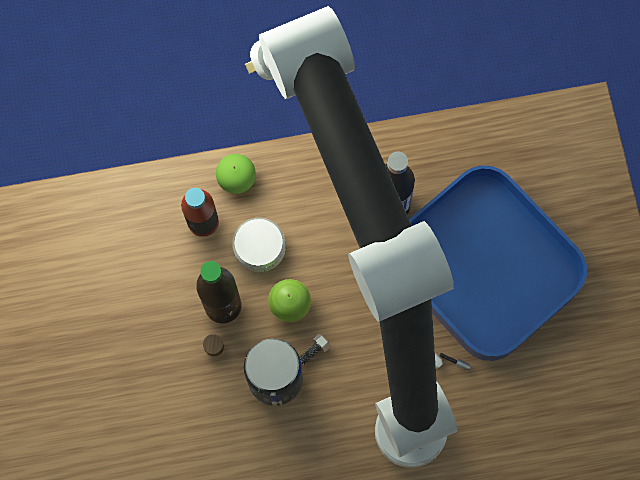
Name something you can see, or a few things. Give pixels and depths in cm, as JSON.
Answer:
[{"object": "bolt", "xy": [315, 348], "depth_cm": 222.9}, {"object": "cylinder", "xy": [213, 345], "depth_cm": 222.8}]

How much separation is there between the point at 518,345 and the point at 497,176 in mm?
287

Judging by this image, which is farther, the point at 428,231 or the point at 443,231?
the point at 443,231

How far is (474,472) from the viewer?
2194mm

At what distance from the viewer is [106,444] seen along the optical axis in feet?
7.257

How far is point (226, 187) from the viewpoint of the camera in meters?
2.276

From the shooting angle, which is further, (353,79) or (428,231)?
(353,79)

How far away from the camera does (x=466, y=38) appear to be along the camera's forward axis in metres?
3.260

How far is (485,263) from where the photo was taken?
2.279 metres

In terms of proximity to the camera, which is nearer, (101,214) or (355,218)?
(355,218)

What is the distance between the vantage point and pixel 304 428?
2.215 m

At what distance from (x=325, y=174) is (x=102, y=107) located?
1.053m

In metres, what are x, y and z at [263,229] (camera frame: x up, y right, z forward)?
(0.017, -0.091, 2.264)

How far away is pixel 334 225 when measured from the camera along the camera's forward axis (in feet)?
7.550

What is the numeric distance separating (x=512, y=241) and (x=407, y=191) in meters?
0.231

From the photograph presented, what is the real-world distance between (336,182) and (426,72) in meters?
1.643

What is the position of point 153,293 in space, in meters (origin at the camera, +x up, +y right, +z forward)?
(-0.087, -0.269, 2.275)

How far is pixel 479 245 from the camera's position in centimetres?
228.7
